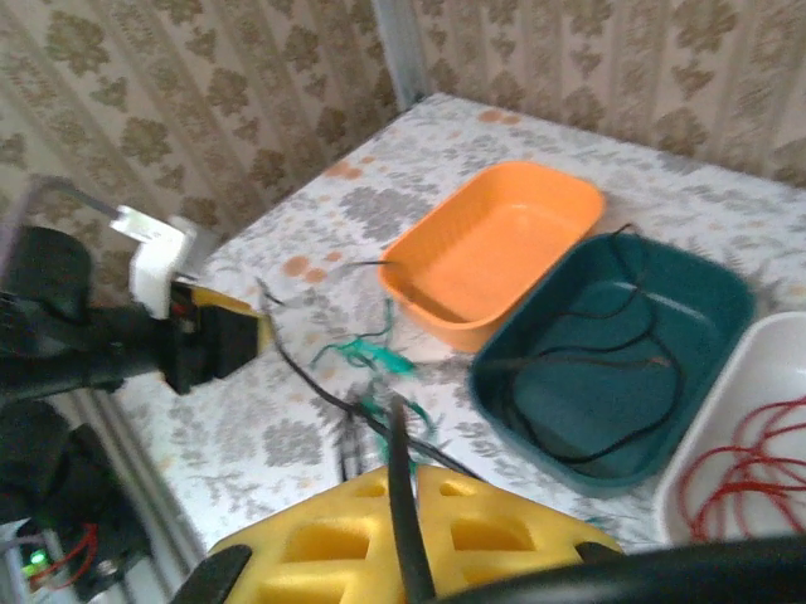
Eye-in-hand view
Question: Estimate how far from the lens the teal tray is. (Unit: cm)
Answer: approx. 45.5 cm

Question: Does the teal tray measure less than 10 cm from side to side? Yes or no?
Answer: no

